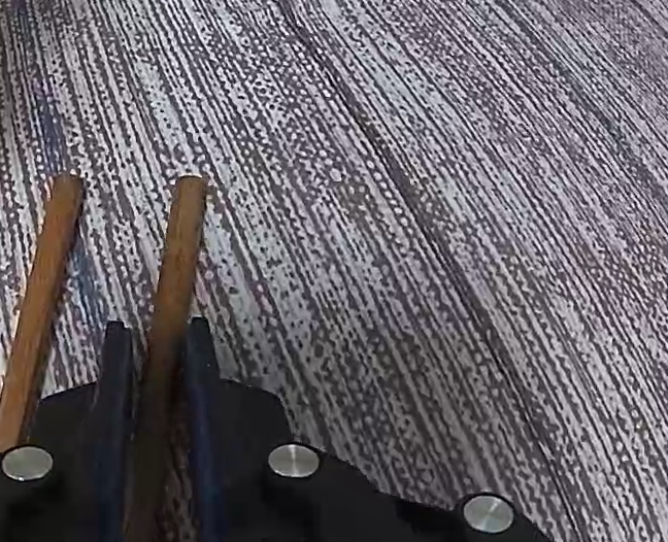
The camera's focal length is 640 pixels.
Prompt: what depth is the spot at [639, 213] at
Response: 17.5cm

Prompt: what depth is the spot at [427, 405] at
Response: 13.4cm

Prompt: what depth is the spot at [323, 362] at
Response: 13.4cm

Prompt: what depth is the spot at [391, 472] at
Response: 12.5cm

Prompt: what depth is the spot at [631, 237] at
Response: 17.0cm

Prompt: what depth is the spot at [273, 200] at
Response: 15.3cm

